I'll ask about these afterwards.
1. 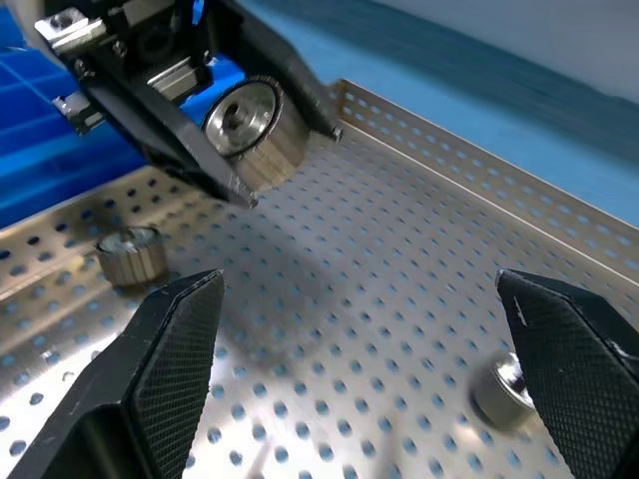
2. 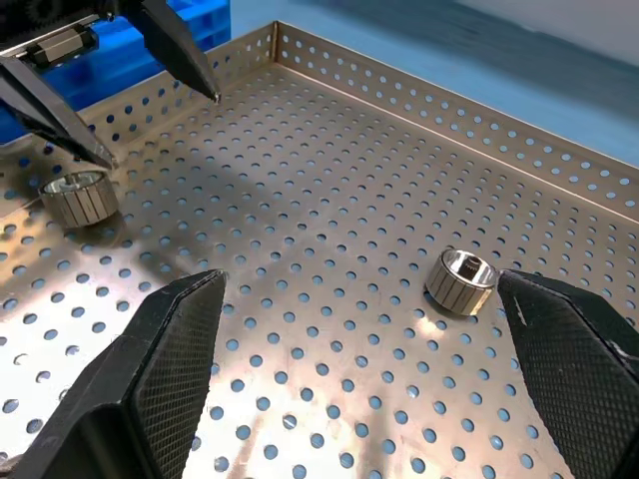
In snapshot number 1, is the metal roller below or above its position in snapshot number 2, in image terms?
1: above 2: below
1

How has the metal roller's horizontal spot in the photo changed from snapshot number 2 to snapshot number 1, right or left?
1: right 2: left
2

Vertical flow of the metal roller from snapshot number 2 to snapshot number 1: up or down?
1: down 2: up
2

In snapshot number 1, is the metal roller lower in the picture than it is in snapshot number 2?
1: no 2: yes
1

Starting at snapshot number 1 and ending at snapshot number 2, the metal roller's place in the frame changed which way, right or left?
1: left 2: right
2

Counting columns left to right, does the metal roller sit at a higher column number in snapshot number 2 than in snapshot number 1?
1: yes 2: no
1

